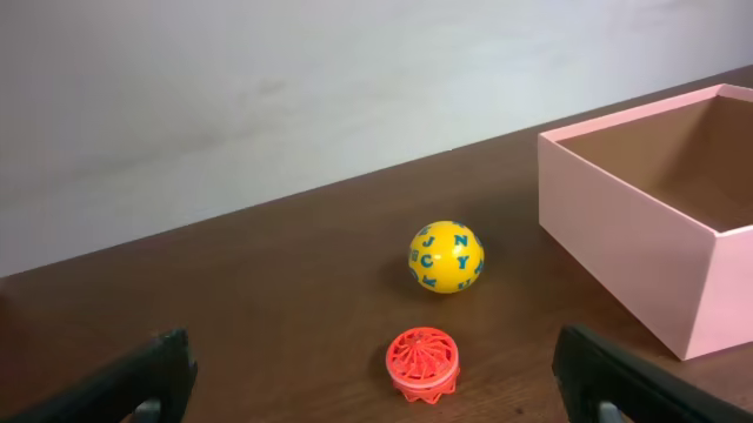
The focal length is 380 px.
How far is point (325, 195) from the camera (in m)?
0.60
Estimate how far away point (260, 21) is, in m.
0.52
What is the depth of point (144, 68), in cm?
51.9
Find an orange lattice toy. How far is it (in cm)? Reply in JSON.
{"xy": [422, 363], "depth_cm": 26.6}
